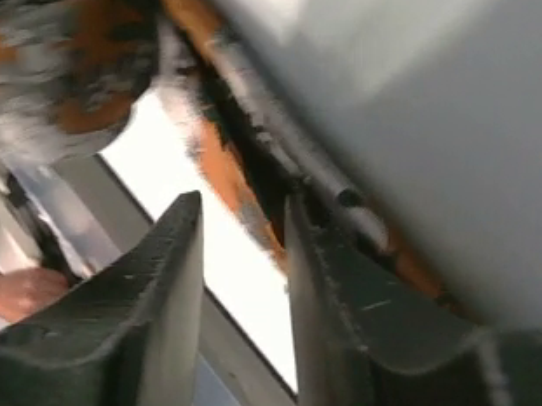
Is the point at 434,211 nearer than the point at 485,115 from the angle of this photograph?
No

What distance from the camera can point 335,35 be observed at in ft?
0.40

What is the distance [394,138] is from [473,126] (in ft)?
0.07

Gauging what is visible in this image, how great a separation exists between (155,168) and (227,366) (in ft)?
0.48

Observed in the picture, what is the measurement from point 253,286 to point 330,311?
19.2 centimetres

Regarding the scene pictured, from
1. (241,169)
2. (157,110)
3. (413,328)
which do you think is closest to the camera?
(413,328)

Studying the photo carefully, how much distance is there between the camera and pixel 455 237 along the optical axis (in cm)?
13.1

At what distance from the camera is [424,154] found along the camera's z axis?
0.404 feet

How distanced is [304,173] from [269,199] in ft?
0.05

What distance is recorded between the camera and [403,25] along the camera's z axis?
10.7 centimetres

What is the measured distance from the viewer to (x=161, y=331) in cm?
8.2

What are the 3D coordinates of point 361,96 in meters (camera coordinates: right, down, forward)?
(0.016, -0.020, 0.128)

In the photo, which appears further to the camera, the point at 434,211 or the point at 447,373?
the point at 434,211

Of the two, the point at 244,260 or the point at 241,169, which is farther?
the point at 244,260

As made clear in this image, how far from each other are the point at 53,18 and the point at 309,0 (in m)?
0.06

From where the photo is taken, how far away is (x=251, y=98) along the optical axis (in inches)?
5.75

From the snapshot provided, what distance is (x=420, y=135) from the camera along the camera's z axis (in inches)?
4.74

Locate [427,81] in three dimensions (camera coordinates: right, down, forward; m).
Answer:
(0.025, -0.020, 0.110)

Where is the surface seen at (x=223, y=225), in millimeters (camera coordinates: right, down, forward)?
(-18, 7, 262)

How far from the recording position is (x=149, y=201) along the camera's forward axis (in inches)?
13.08

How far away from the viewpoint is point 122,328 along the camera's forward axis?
80mm

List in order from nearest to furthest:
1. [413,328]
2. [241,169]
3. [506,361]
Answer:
[506,361]
[413,328]
[241,169]

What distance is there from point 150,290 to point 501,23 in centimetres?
5.9
